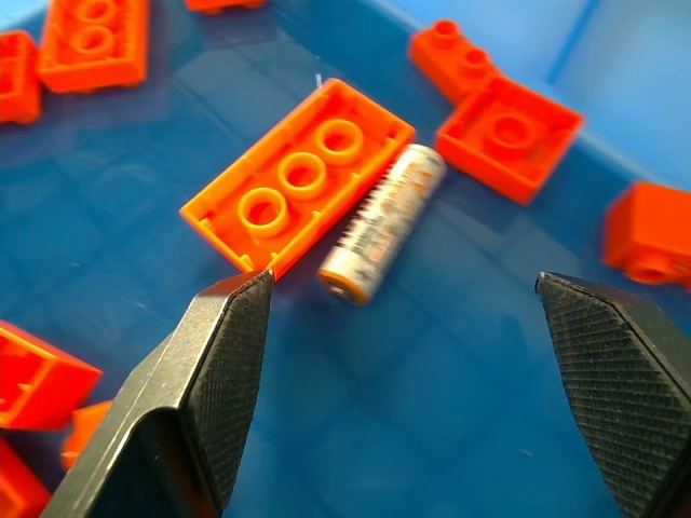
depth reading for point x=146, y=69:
16.3 centimetres
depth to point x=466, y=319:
12.1 centimetres
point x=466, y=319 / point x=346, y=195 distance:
5.0 centimetres
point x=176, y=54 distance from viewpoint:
16.6 centimetres
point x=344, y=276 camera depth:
11.2 centimetres
